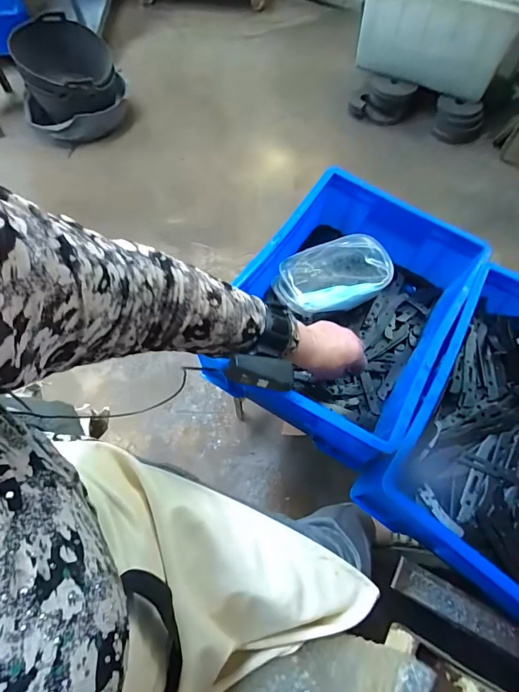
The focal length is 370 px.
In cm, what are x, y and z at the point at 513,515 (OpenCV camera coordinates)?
(32.1, 21.5, 47.4)

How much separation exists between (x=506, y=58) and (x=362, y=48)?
733 mm

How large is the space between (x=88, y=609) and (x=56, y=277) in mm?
153

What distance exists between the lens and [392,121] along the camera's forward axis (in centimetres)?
197.5

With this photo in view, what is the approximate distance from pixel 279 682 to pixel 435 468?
1.099ft

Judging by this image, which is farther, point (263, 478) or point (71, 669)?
point (263, 478)

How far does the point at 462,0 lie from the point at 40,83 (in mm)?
1857

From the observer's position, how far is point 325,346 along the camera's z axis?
0.454 m

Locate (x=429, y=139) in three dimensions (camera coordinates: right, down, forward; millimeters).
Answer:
(871, -1057, 1918)

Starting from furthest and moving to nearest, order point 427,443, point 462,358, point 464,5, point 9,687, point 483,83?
point 483,83 > point 464,5 > point 462,358 > point 427,443 > point 9,687

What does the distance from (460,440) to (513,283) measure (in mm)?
268

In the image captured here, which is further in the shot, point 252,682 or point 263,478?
point 263,478

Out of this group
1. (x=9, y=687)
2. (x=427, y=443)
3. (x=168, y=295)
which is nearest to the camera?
(x=9, y=687)

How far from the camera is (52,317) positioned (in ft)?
0.630

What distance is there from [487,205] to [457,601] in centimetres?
190.3

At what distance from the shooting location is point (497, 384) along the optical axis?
56.0 cm

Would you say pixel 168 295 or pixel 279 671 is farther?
pixel 279 671

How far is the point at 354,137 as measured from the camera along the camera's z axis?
204.8 centimetres

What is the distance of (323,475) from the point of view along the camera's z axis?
1.138m

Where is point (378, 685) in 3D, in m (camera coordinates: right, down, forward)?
(0.123, 0.351, 0.387)

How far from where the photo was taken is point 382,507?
0.500 m

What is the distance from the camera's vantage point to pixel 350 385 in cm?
60.4

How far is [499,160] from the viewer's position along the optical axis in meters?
1.783
